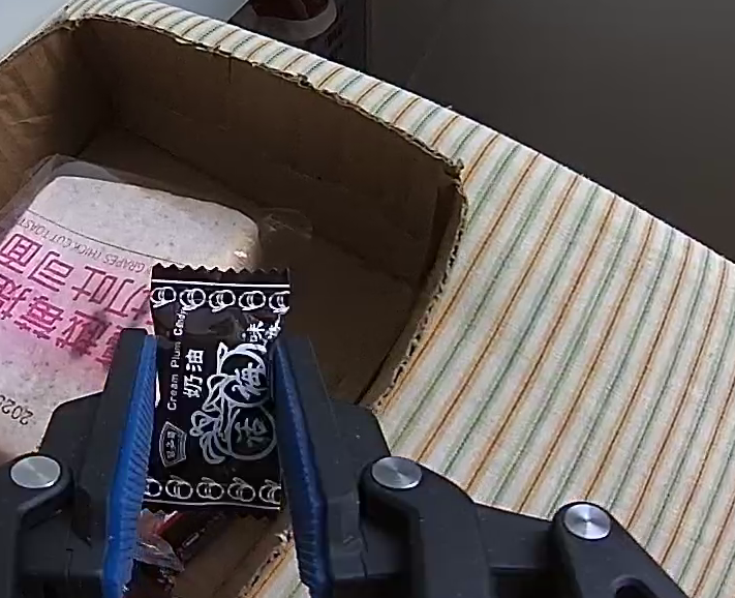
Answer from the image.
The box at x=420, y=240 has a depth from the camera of 20.6 centimetres.
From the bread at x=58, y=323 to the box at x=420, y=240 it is 11.3 centimetres.
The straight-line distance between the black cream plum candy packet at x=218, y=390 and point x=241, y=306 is 1.8 centimetres.
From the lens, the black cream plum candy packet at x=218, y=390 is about 12.0 centimetres away.
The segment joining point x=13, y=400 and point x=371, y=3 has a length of 69.6 centimetres.
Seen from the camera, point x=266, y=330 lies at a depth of 12.5 centimetres.
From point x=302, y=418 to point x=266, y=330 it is 3.0 centimetres.
